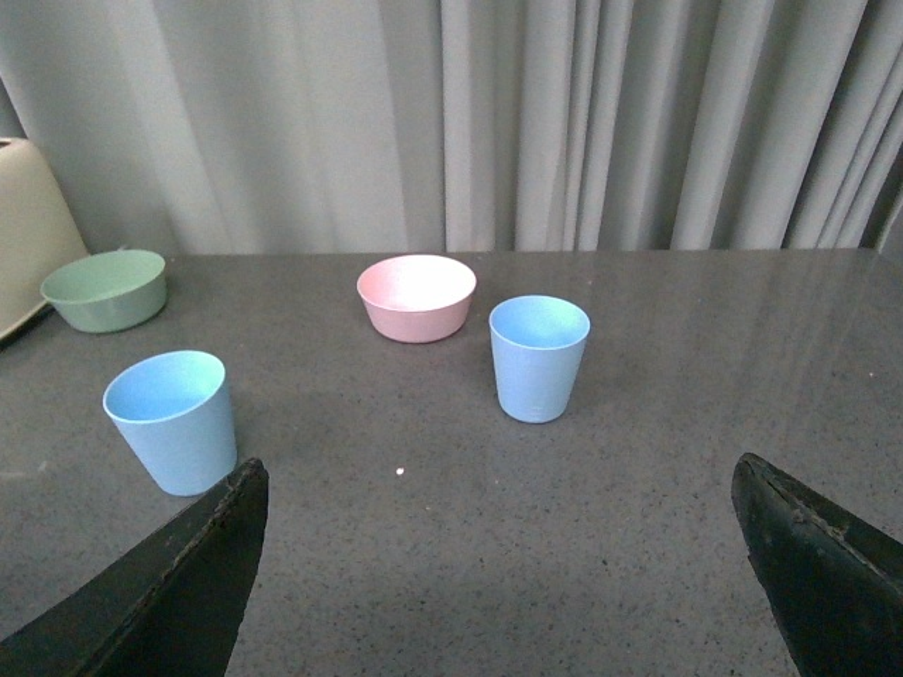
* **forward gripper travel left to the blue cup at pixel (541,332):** 33.9 cm.
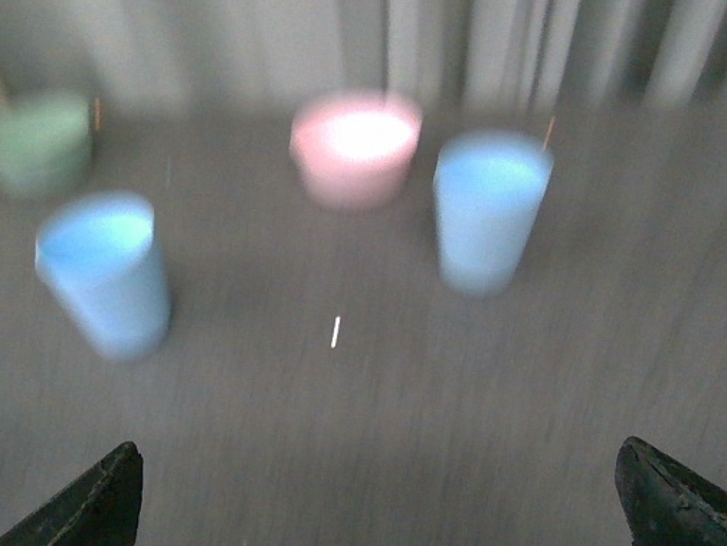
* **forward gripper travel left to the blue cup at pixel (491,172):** 33.5 cm.
